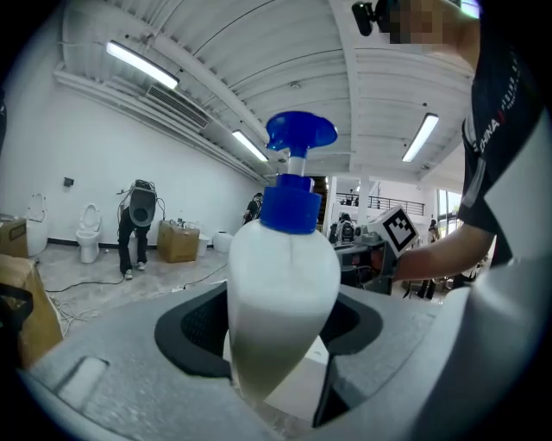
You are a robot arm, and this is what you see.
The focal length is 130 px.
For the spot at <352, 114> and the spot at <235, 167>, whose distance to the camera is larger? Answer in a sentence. Comparing the spot at <352, 114> with the spot at <235, 167>, the object at greater depth is the spot at <235, 167>.
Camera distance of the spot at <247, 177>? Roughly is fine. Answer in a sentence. The z-distance from the camera to the spot at <247, 177> is 15 ft.
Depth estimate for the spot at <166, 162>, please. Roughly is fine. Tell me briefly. The camera depth at the spot at <166, 162> is 7 ft.
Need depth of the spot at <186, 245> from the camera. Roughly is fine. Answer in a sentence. The photo places the spot at <186, 245> at a depth of 7 ft.
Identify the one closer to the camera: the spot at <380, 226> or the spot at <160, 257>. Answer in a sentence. Of the spot at <380, 226> and the spot at <160, 257>, nearest the camera position is the spot at <380, 226>.
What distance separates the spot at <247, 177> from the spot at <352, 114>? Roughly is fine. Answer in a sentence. Taking depth into account, the spot at <247, 177> and the spot at <352, 114> are 13 ft apart.
